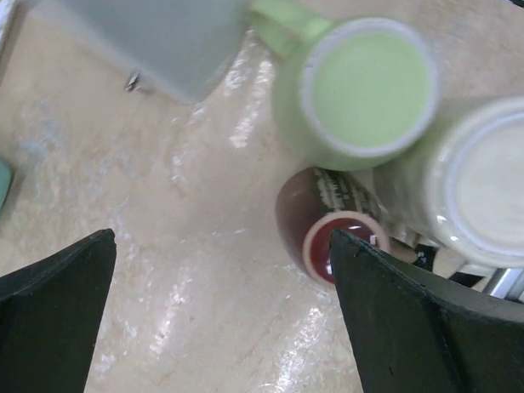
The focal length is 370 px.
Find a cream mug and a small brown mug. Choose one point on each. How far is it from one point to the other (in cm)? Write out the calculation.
Cream mug: pixel (504, 179), depth: about 16.5 cm
Small brown mug: pixel (316, 227), depth: about 17.9 cm
Difference across the image: about 8.5 cm
Depth difference = 17.9 - 16.5 = 1.4 cm
Straight-line distance = sqrt(difference across the image^2 + depth difference^2) = sqrt(8.5^2 + 1.4^2) = 8.6 cm
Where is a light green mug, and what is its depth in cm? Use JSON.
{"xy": [359, 91], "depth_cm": 15.2}
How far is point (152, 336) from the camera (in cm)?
29.8
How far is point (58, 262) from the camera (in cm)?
10.5
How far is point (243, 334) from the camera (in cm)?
28.7
